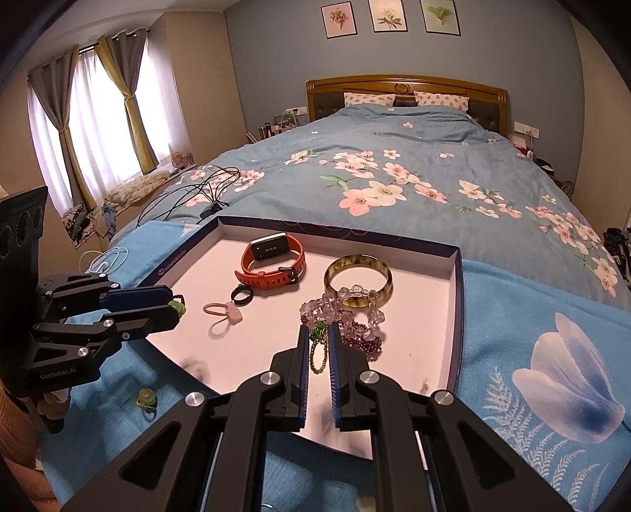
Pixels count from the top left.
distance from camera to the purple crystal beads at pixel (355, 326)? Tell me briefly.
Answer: The range from the camera to the purple crystal beads at pixel (355, 326) is 17.6 centimetres.
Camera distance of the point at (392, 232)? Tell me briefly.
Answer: Relative to the camera, the point at (392, 232) sits at a depth of 39.3 centimetres.
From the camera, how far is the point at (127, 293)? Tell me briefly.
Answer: In camera coordinates, the point at (127, 293) has a depth of 13.7 centimetres.
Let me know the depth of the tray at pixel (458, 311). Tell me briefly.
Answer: The depth of the tray at pixel (458, 311) is 15.4 centimetres.
